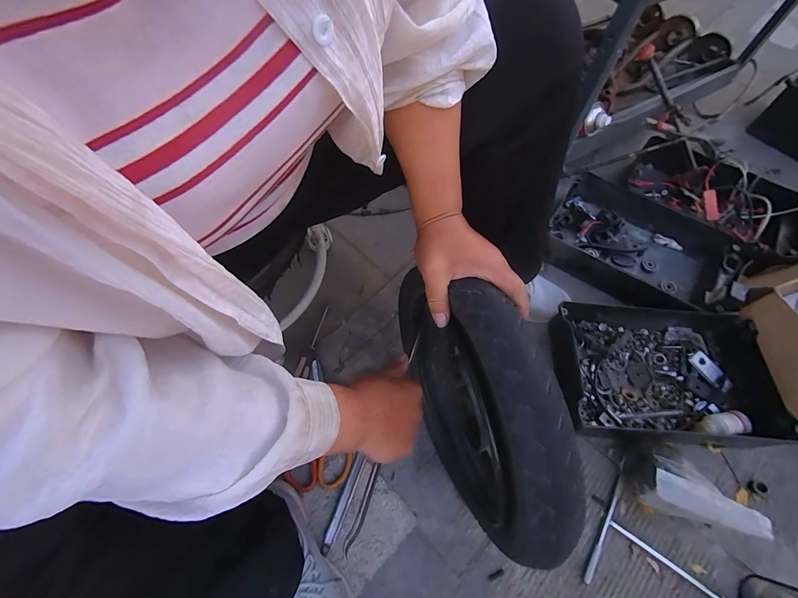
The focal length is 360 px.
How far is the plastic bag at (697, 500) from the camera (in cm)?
51.1
